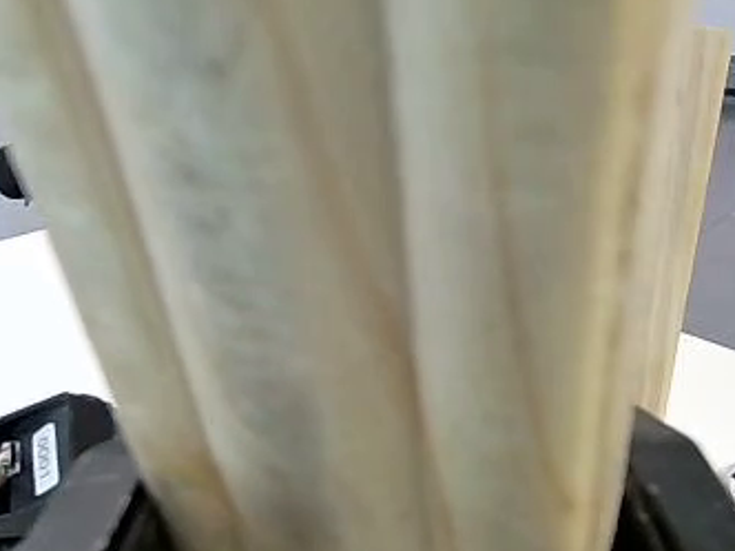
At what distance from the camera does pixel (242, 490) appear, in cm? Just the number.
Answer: 6.0
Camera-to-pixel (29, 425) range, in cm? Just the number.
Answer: 24.3
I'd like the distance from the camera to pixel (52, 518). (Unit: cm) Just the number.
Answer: 6.3
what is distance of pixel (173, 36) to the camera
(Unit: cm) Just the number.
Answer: 4.8
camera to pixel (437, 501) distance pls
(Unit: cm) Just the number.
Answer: 5.6
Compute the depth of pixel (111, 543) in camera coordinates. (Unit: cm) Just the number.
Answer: 5.9
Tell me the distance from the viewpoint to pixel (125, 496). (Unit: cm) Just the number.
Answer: 6.4
